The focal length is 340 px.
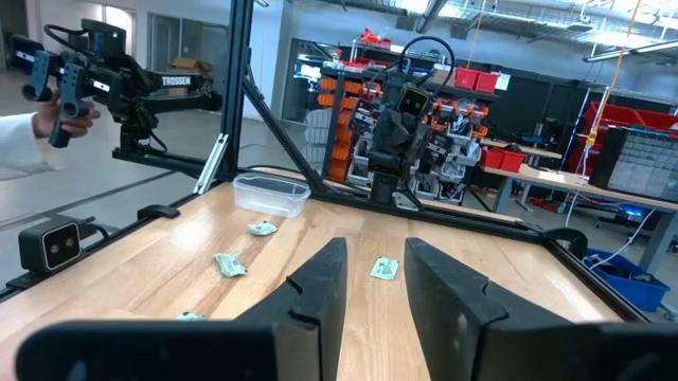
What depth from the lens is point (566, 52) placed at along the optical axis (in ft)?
13.445

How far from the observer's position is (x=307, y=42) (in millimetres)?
4577

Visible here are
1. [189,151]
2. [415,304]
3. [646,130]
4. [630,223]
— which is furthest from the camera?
[630,223]

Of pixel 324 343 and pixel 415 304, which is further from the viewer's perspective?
pixel 415 304

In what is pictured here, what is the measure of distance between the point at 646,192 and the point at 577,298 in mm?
2097

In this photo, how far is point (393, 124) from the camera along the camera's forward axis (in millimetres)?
565

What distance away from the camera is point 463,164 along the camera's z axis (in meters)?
2.020

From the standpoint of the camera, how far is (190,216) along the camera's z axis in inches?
22.59

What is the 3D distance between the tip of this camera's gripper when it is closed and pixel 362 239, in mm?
502

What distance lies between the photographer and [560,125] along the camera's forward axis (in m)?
3.764

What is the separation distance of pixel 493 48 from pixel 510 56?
9.09 inches

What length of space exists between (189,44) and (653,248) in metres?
5.433

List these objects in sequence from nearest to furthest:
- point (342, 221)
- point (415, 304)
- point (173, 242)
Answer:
point (415, 304)
point (173, 242)
point (342, 221)

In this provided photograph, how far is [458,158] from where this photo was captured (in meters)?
2.008

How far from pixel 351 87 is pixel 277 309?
8.260 feet

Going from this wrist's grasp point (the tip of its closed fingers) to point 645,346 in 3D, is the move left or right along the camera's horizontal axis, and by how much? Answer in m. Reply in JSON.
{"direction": "right", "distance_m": 0.021}

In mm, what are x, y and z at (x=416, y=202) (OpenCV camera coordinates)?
(169, 21, 763)

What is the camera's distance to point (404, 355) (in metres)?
0.354

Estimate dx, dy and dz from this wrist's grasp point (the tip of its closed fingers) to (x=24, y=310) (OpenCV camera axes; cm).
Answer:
(-31.2, 9.4, 21.7)

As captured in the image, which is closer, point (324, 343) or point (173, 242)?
point (324, 343)

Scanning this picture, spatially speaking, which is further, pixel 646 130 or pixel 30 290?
pixel 646 130

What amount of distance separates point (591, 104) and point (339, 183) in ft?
12.980

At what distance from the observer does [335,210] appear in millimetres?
733

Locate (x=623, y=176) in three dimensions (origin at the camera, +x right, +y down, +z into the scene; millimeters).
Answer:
(1685, -101, 2032)

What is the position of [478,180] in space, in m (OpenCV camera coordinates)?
(0.972, -0.089, 2.428)

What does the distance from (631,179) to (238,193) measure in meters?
2.370

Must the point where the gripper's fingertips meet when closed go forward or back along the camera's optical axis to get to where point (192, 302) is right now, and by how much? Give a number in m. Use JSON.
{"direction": "forward", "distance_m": 0.266}
